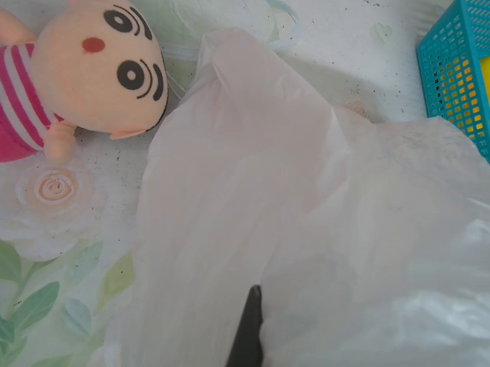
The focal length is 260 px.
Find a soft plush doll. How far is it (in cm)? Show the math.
Pixel: (11, 98)
Edge pixels: (22, 22), (52, 161)
Size in pixels = sqrt((52 - 22)**2 + (161 - 22)**2) = 142 px
Real size ~ 11.4 cm
Depth = focal length * real size / size in pixels = 260 * 11.4 / 142 = 20.9 cm
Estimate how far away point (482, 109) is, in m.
0.343
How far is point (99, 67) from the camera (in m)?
0.207
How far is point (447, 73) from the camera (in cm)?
40.6
